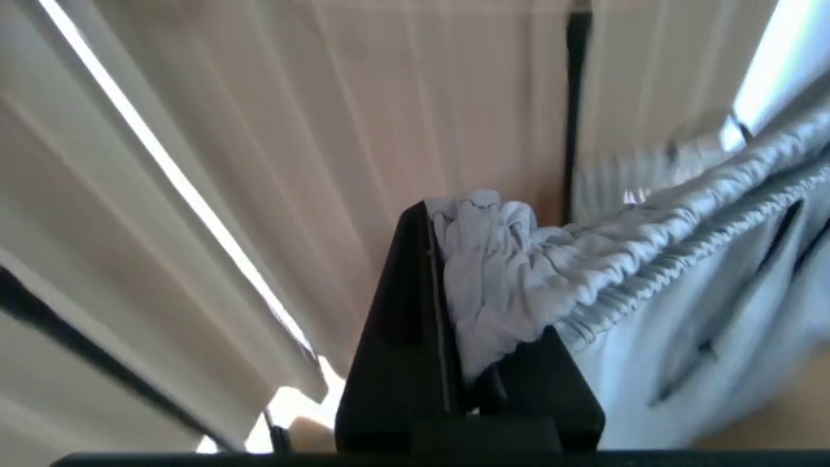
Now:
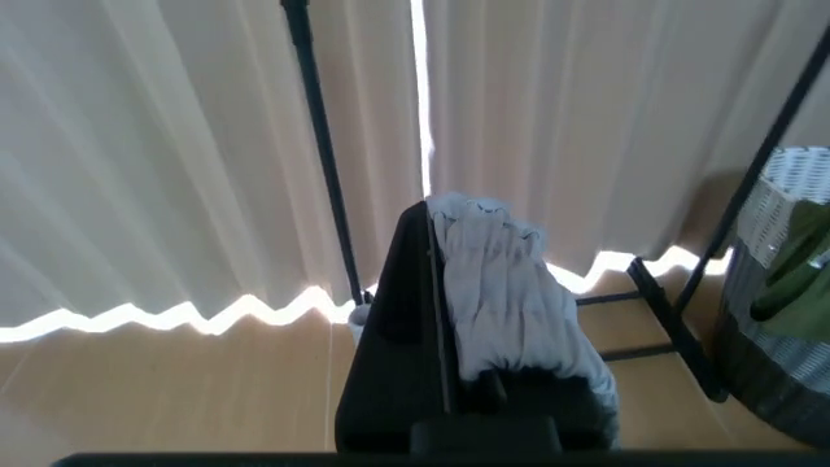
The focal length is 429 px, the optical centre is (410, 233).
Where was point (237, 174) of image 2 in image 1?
[57, 402]
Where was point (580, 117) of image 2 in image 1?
[402, 202]
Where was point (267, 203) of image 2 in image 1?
[112, 405]
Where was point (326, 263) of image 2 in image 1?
[212, 423]
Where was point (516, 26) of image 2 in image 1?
[297, 159]
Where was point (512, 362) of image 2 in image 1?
on the gripper
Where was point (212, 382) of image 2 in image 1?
out of view
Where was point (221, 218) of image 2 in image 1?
[63, 441]
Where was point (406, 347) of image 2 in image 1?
on the gripper
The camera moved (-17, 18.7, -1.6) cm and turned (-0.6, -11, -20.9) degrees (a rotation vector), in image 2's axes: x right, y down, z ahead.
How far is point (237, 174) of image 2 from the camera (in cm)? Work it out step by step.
Same point in image 1: (57, 402)
Lens distortion: small
Without the rotation = (57, 402) rotated by (0.6, 11, 20.9) degrees = (147, 270)
Parallax in y = 270 - 174 = 96 px
Pixels from centre = 270 - 233 = 37 px
Depth = (focal length * move down - pixels from centre * move ahead) / parallax = (429 * 18.7 - 37 * (-1.6)) / 96 = (8022.3 - (-59.2)) / 96 = 8081.5 / 96 = 84.2 cm
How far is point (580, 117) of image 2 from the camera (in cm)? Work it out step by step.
Same point in image 1: (402, 202)
Lens distortion: small
Without the rotation = (402, 202) rotated by (0.6, 11, 20.9) degrees = (496, 211)
Parallax in y = 211 - 117 = 94 px
Pixels from centre = 211 - 233 = -22 px
Depth = (focal length * move down - pixels from centre * move ahead) / parallax = (429 * 18.7 - (-22) * (-1.6)) / 94 = (8022.3 - 35.2) / 94 = 7987.1 / 94 = 85.0 cm
